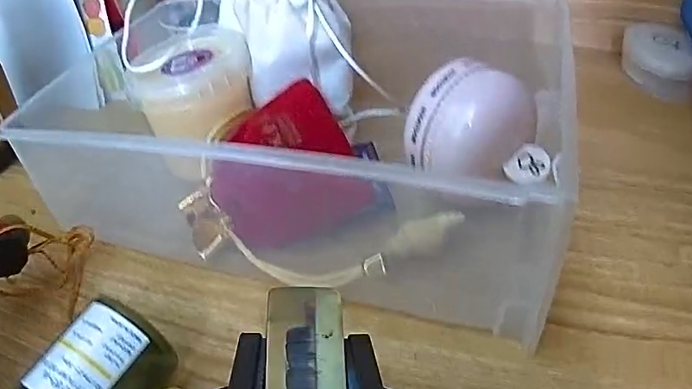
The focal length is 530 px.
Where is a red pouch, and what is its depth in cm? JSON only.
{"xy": [274, 206], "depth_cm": 19.1}
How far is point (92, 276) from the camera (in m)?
0.255
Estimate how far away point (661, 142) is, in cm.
25.7
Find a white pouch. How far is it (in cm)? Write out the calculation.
Position in the image: (294, 28)
Endpoints: (251, 61), (347, 18)
Span in pixels = √((347 − 251)² + (61 − 18)²) = 105 px
Real span ≈ 5.3 cm
Distance = focal length × real span / span in pixels = 530 × 5.3 / 105 = 26.8 cm
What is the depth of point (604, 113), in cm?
28.5
